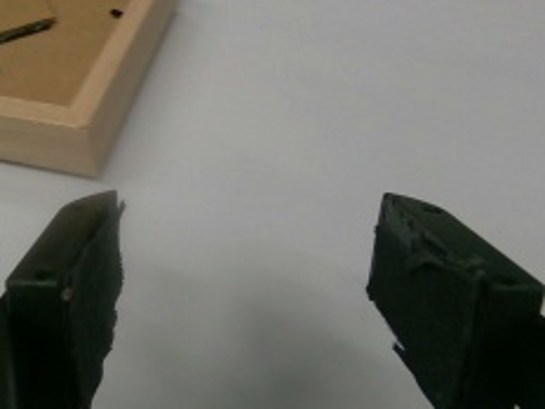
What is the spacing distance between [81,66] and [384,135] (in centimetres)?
12.3

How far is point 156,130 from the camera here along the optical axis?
0.203 metres

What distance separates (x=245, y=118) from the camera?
0.699 ft

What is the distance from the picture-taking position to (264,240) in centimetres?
17.8

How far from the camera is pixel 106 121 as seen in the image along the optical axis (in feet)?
0.584

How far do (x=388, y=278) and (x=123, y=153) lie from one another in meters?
0.130

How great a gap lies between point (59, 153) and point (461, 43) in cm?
19.7

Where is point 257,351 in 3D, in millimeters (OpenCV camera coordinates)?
(-5, 44, 154)

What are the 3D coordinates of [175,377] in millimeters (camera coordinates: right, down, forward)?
(-28, 50, 145)

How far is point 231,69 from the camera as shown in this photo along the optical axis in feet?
0.758

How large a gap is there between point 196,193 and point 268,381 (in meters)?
0.072

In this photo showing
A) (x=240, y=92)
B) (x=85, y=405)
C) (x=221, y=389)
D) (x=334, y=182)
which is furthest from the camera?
(x=240, y=92)

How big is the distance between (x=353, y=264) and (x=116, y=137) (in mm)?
102

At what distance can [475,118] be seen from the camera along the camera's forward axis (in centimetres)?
22.9

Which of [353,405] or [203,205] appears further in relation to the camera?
[203,205]

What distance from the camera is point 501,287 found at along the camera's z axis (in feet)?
0.237

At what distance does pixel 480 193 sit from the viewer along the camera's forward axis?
20.4cm

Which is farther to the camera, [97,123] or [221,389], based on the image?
[97,123]

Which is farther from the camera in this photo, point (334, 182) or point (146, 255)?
point (334, 182)

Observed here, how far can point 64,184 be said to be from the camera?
0.181 meters

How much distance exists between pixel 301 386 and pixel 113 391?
54 millimetres

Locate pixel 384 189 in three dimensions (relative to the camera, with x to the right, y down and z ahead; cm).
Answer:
(4.1, -0.6, 19.9)

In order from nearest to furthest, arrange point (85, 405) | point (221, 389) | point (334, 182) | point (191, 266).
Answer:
point (85, 405), point (221, 389), point (191, 266), point (334, 182)
